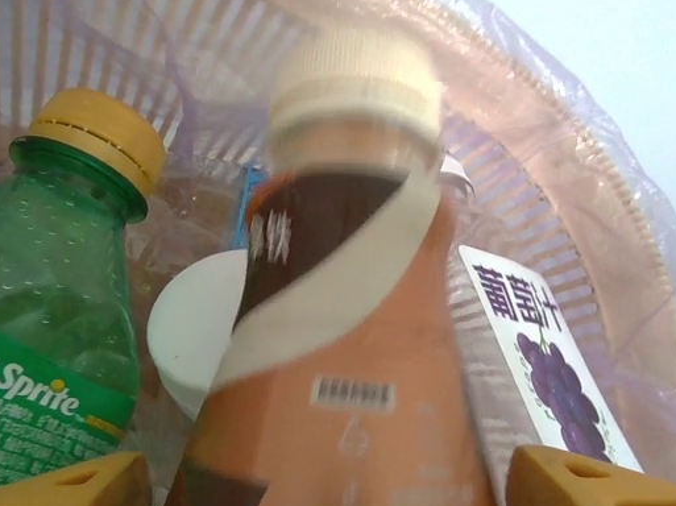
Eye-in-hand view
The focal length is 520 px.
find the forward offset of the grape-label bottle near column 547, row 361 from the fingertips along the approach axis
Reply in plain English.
For the fingertips to be even with the grape-label bottle near column 547, row 361, the arm must advance 1.5 inches.
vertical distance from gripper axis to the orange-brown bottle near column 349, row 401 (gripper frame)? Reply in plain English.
Looking through the wrist camera, the vertical separation between the gripper's forward line and the orange-brown bottle near column 349, row 401 is 1.0 inches up.
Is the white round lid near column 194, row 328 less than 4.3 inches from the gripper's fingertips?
yep
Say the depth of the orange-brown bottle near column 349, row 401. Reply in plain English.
The estimated depth of the orange-brown bottle near column 349, row 401 from the camera is 2.9 inches.
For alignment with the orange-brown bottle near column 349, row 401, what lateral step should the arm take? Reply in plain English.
Relative to the jaws, the side-to-side position of the orange-brown bottle near column 349, row 401 is 0.1 inches right.
